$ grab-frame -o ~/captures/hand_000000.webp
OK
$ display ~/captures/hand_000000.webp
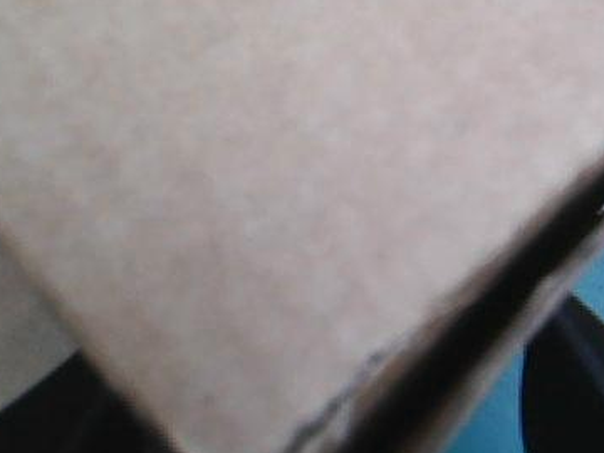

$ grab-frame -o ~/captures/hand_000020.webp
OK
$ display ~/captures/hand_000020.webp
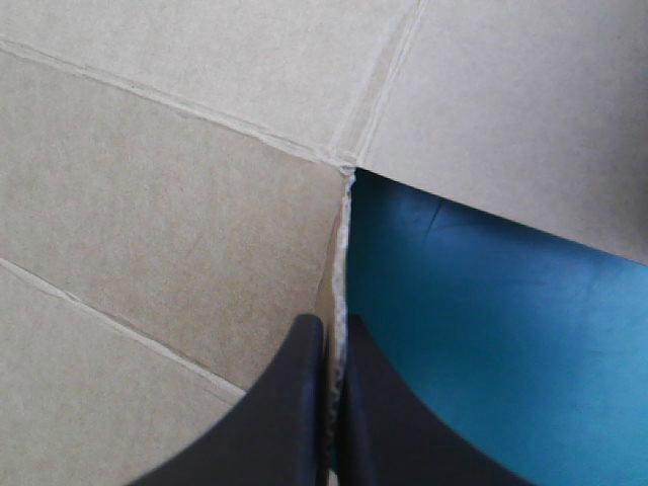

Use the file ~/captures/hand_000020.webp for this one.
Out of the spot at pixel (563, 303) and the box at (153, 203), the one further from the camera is the box at (153, 203).
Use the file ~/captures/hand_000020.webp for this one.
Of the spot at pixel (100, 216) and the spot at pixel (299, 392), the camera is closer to the spot at pixel (299, 392).
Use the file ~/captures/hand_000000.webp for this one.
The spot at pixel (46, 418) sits 3.4 inches from the camera.
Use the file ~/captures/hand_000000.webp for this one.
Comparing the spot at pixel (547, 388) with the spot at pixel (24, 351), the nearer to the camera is the spot at pixel (547, 388).
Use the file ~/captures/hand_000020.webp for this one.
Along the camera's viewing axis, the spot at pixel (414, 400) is 3.3 inches out.
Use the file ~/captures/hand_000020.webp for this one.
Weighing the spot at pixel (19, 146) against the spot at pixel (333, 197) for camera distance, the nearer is the spot at pixel (333, 197).
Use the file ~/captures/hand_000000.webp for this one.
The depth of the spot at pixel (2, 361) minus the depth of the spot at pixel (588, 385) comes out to 6.7 inches.
